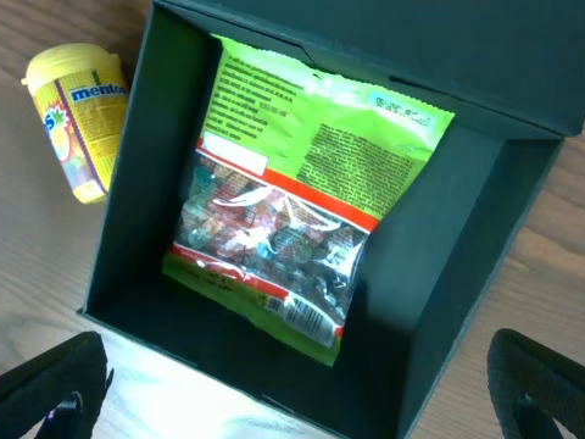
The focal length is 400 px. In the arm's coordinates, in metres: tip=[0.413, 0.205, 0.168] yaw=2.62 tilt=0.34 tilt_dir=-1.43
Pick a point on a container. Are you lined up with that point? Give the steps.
Container: pixel (73, 81)
Where the gripper would land: (344, 237)
Gap right in the image ~ -0.159 m
Gap up in the image ~ 0.091 m
Image right, in the arm's axes = (cos(yaw), sin(yaw)) = (cos(2.62), sin(2.62)) = (-0.867, 0.498)
Image up, in the arm's axes = (-sin(yaw), cos(yaw)) = (-0.498, -0.867)
Move = gap right * image right + gap up * image up = -0.159 * (-0.867, 0.498) + 0.091 * (-0.498, -0.867) = (0.093, -0.158) m
Goal = tip + move = (0.413, 0.205) + (0.093, -0.158) = (0.506, 0.047) m
Length of the move = sqrt(0.093**2 + (-0.158)**2) = 0.183 m
Lined up (within 0.02 m)? 0.183 >= 0.02, so no
